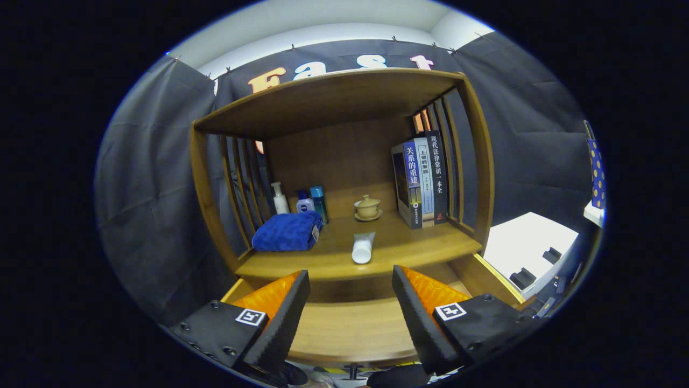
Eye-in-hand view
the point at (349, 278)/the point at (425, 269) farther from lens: point at (425, 269)
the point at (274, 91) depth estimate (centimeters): 24.6
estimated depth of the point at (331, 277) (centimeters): 29.9
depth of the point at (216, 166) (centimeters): 91.2
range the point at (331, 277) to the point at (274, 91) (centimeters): 41.6
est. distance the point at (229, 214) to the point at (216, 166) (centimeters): 38.6
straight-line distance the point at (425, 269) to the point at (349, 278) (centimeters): 25.7
